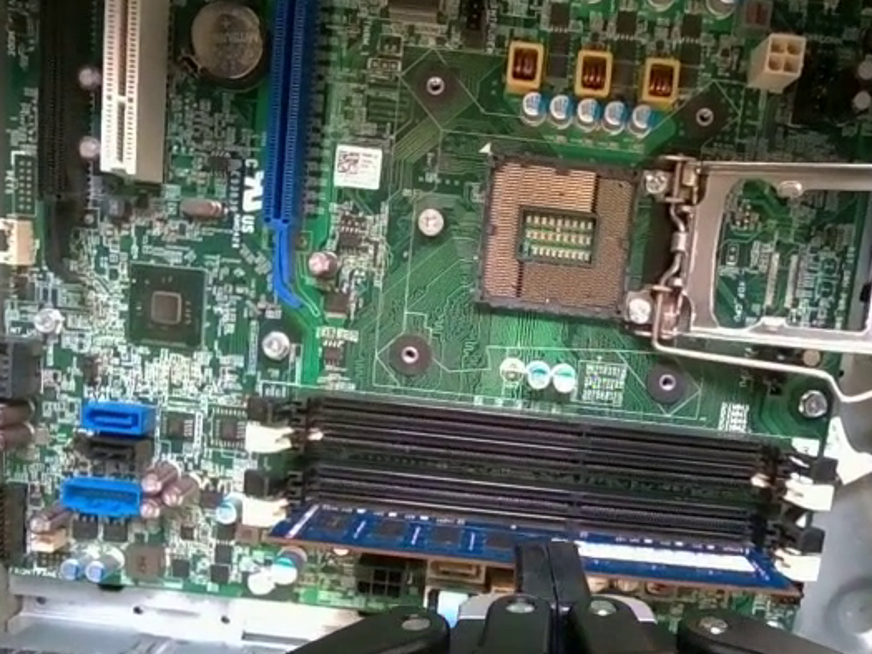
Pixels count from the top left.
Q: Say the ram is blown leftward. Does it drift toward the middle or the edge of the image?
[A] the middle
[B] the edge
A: [A] the middle
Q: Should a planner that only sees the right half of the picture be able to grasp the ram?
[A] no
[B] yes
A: [B] yes
